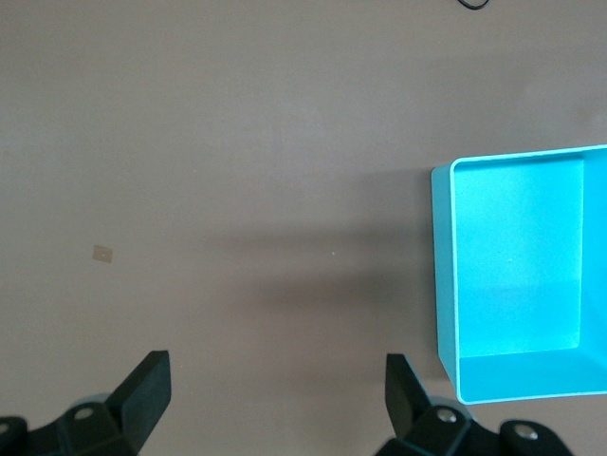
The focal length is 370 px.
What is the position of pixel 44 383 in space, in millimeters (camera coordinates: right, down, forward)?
(-428, 251, 594)

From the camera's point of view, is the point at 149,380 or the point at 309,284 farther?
the point at 309,284

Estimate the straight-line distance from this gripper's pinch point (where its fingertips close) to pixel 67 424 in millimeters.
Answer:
84

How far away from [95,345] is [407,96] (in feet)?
2.013

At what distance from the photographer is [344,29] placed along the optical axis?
1.668 feet

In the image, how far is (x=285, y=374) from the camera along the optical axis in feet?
1.923

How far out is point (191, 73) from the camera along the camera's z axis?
52.0 centimetres

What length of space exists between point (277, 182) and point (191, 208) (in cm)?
13.5

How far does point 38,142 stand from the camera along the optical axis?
0.537 metres

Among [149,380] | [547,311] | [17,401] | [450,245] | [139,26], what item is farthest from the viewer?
[17,401]

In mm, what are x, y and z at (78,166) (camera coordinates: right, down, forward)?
(-339, -93, 542)

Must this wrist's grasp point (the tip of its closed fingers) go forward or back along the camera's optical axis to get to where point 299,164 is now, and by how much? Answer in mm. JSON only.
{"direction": "forward", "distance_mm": 373}

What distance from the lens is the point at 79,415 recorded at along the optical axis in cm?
10.3

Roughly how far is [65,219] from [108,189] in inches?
3.29

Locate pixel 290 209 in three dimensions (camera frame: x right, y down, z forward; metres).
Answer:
(-0.022, -0.030, 0.546)

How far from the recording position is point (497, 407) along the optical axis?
23.24 inches

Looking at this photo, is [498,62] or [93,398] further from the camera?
[93,398]

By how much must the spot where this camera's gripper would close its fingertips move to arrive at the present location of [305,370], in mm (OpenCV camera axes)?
(11, 164, 420)

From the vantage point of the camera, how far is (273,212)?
54.8 centimetres

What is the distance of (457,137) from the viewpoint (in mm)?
528

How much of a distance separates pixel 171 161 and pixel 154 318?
0.811ft

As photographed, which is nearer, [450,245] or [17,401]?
[450,245]

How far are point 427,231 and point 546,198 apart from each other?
18.2 centimetres

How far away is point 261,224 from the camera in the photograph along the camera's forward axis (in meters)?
0.551

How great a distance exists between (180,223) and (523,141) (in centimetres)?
51.8

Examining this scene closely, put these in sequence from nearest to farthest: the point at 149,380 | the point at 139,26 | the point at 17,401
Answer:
the point at 149,380 → the point at 139,26 → the point at 17,401

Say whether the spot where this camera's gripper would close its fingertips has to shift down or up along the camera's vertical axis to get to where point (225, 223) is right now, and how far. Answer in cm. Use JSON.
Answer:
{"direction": "up", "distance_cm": 6.8}
